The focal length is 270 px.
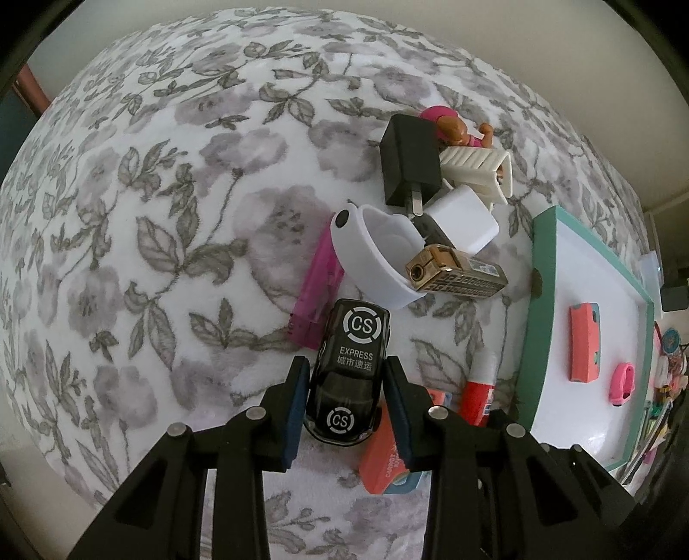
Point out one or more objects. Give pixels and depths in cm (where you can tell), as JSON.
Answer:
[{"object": "white ring-shaped band", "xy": [370, 254]}, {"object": "pink lighter", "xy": [318, 293], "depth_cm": 14.5}, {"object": "white toy chair", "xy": [478, 167], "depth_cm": 13.0}, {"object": "gold patterned lighter", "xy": [457, 275], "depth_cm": 12.1}, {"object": "black toy car", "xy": [350, 344], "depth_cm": 11.5}]

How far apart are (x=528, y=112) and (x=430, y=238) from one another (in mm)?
276

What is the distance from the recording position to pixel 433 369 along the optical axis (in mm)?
153

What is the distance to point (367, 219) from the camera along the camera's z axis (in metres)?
0.131

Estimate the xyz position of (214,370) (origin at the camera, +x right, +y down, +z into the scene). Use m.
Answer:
(-0.076, 0.044, 0.138)

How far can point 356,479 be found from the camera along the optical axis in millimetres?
137

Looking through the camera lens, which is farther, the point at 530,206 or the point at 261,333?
the point at 530,206

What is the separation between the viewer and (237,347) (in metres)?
0.142

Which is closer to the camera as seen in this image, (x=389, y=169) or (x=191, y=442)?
(x=191, y=442)

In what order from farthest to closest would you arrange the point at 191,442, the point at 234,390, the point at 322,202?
the point at 322,202 → the point at 234,390 → the point at 191,442

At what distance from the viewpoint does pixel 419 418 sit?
0.078 m

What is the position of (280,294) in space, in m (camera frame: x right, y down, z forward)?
(-0.036, -0.001, 0.150)

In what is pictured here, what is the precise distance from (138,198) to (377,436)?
0.760ft

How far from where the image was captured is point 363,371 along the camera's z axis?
0.109m

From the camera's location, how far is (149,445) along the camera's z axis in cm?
12.2

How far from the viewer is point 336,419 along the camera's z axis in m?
0.102

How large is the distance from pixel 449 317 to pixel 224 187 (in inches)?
6.78

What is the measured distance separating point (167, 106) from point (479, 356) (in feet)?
1.126
